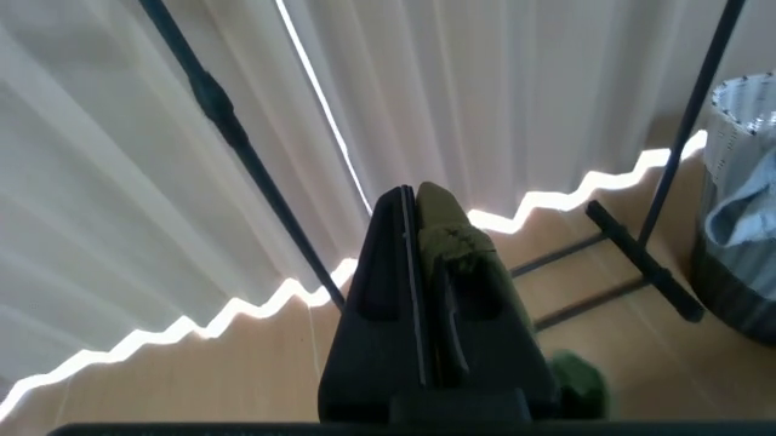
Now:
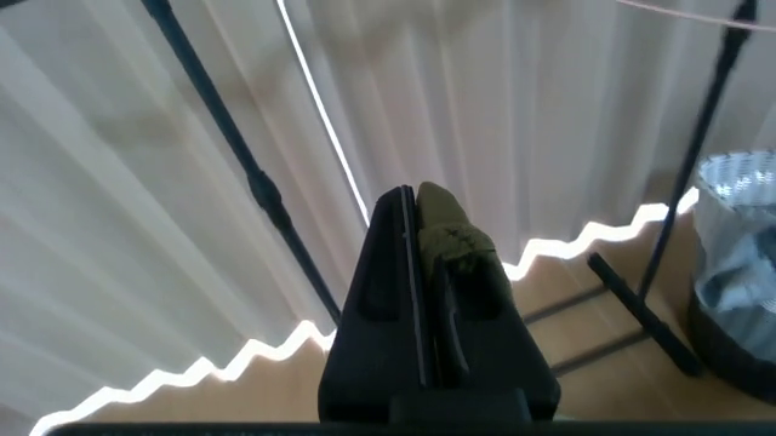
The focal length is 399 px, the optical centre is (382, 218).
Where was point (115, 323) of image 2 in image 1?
[85, 279]
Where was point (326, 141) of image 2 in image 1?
[298, 67]
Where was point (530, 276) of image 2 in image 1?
[526, 228]
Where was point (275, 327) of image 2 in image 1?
[259, 286]
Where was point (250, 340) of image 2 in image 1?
[233, 299]
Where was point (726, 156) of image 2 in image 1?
[743, 79]
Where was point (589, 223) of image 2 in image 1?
[590, 173]
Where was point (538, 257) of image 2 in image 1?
[536, 209]
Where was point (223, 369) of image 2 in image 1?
[205, 327]
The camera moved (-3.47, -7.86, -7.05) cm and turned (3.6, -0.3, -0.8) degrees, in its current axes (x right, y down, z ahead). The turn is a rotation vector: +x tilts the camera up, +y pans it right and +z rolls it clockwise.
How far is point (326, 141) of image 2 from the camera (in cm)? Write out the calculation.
In image 1: (298, 67)
Lens distortion: small
Corrected for the turn = (298, 67) rotated by (-3.6, 0.3, 0.8) degrees = (304, 94)
Disparity in y = 94 - 141 = -47 px
Pixels from centre = 94 - 218 = -124 px
Depth = (focal length * move down - pixels from centre * move ahead) / disparity = (399 * (-7.86) - (-124) * (-7.05)) / (-47) = (-3136.14 - 874.2) / (-47) = -4010.34 / (-47) = 85.3 cm
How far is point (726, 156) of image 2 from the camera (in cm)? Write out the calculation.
In image 1: (743, 79)
Lens distortion: small
Corrected for the turn = (743, 79) rotated by (-3.6, 0.3, 0.8) degrees = (742, 111)
Disparity in y = 111 - 156 = -45 px
Pixels from centre = 111 - 218 = -107 px
Depth = (focal length * move down - pixels from centre * move ahead) / disparity = (399 * (-7.86) - (-107) * (-7.05)) / (-45) = (-3136.14 - 754.35) / (-45) = -3890.49 / (-45) = 86.5 cm
